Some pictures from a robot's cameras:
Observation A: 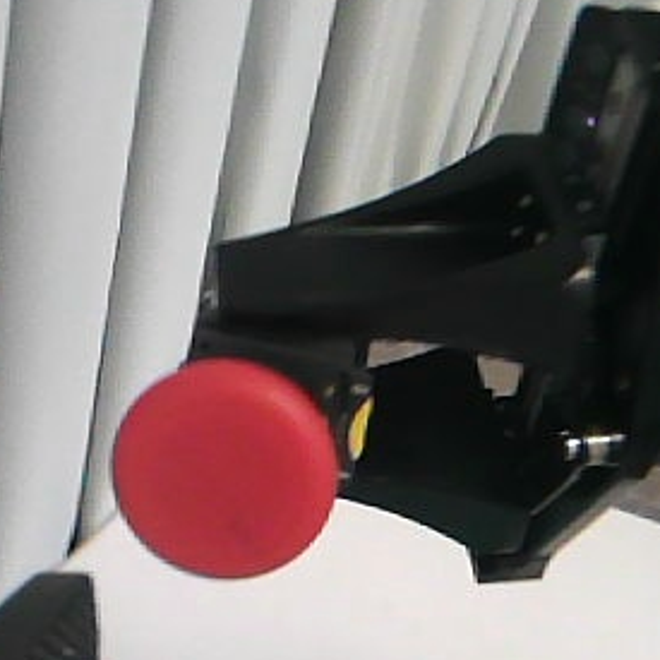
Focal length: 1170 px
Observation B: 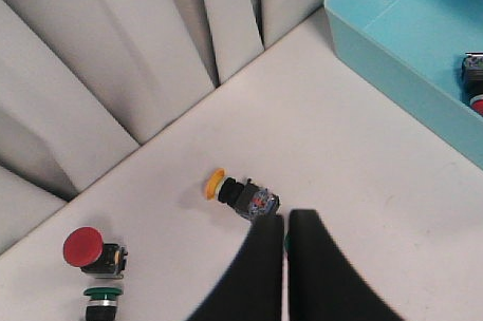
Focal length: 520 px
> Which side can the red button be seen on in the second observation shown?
left
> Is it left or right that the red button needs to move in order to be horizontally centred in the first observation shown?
right
